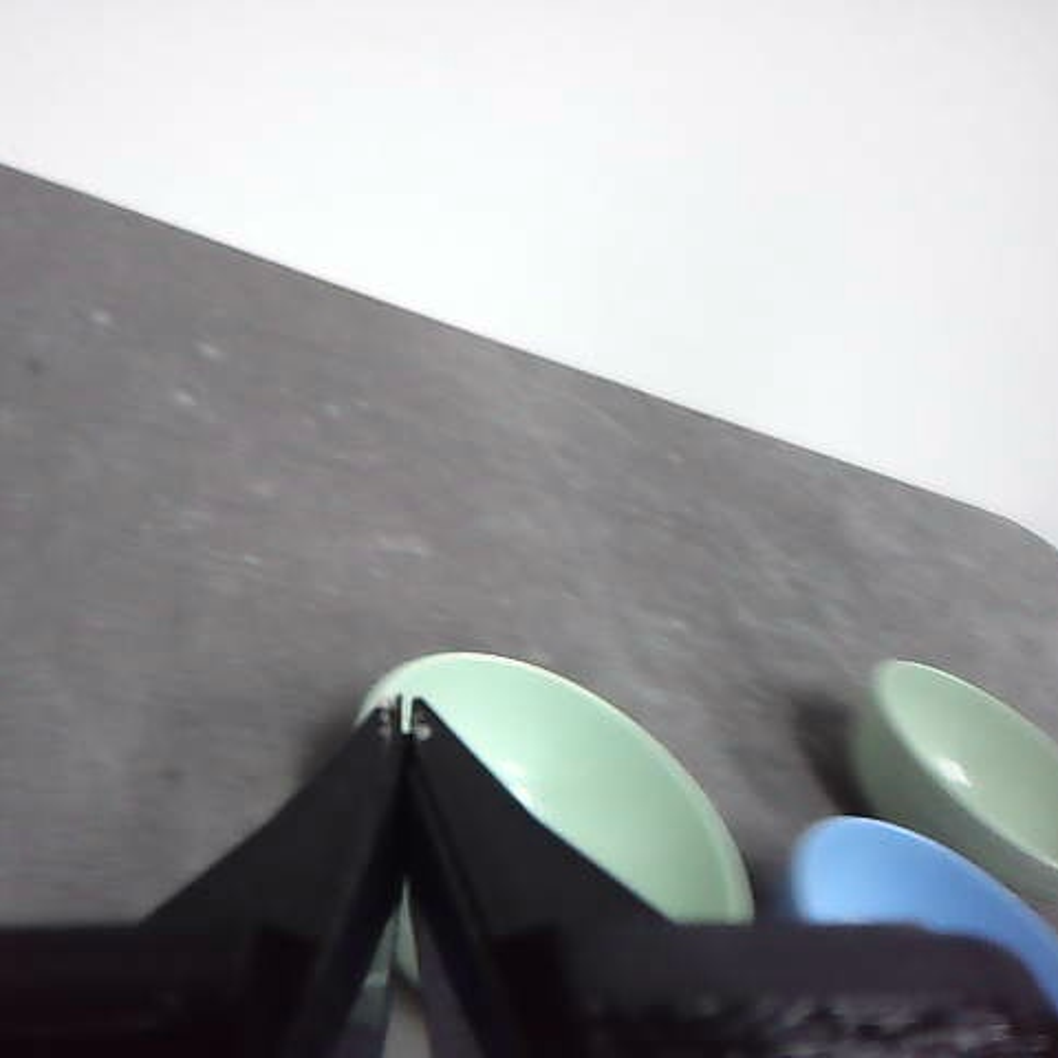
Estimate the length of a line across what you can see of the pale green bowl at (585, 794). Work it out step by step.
Real size ≈ 13.7 cm
Opposite edges: (407, 663), (746, 877)
Apparent size = √((746 - 407)² + (877 - 663)²) = 401 px
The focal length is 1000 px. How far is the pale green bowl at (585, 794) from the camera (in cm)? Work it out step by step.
Depth = focal length · real size / apparent size = 1000 · 13.7 / 401 = 34.2 cm
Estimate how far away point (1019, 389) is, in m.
1.007
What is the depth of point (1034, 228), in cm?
90.0
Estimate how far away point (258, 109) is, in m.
0.712
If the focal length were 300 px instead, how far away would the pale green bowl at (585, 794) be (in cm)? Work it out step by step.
Depth = focal length · real size / apparent size = 300 · 13.7 / 401 = 10.2 cm
